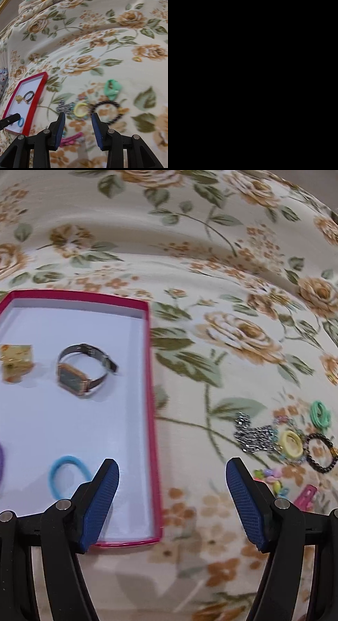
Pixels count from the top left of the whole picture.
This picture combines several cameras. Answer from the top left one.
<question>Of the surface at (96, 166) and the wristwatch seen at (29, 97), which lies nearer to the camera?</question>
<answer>surface at (96, 166)</answer>
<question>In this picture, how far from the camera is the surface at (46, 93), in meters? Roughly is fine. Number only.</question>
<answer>0.31</answer>
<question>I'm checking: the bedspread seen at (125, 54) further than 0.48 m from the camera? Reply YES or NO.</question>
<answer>NO</answer>
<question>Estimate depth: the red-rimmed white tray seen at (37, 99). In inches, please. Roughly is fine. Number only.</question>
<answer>11</answer>
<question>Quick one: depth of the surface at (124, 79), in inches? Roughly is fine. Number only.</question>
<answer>8</answer>
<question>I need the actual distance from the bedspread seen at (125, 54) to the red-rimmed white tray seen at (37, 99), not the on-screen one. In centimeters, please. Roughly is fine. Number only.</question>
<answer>36</answer>
